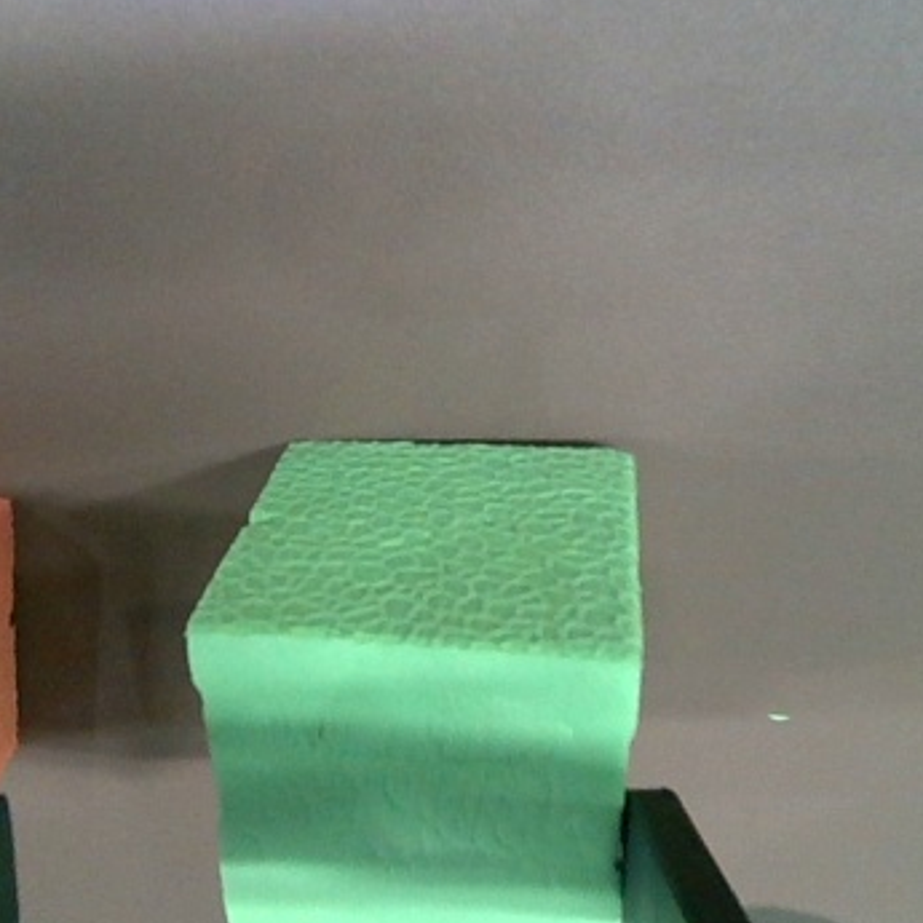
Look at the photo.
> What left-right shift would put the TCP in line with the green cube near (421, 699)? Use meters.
right 0.015
